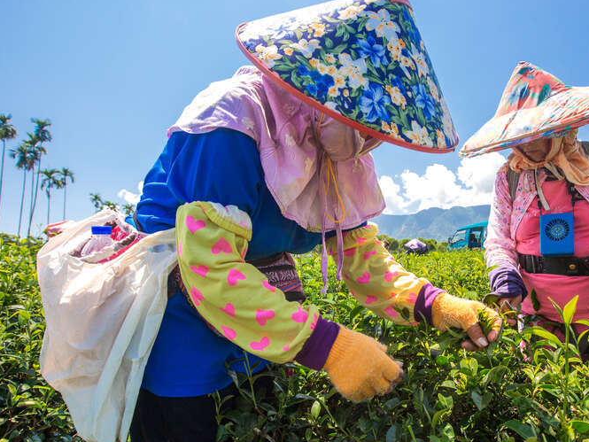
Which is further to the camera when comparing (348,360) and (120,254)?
(120,254)

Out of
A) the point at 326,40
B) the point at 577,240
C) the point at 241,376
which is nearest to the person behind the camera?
the point at 326,40

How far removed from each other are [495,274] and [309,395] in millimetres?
1244

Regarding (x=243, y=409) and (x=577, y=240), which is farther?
(x=577, y=240)

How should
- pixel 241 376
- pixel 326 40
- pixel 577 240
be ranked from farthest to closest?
1. pixel 577 240
2. pixel 241 376
3. pixel 326 40

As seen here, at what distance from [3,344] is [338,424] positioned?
1.69m

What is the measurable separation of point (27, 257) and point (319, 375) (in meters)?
2.84

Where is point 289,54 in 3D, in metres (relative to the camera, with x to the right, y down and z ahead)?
(-0.01, -0.37, 0.97)

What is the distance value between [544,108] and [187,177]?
5.52 ft

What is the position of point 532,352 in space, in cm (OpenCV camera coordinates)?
(60, 33, 98)

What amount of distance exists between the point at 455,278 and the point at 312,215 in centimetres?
249

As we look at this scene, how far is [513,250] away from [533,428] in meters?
1.66

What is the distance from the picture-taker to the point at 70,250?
1.25 metres

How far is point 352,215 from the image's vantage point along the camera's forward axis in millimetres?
1399

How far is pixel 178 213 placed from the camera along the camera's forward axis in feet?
3.40

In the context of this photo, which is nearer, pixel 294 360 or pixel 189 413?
pixel 294 360

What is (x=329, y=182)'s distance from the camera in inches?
51.7

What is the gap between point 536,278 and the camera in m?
1.97

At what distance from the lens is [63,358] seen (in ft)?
3.90

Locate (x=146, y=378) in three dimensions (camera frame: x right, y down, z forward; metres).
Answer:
(-0.41, 0.45, 1.24)

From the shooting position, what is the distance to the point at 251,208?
1134 mm

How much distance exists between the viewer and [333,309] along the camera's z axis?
1.70 m

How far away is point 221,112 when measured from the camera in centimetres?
107
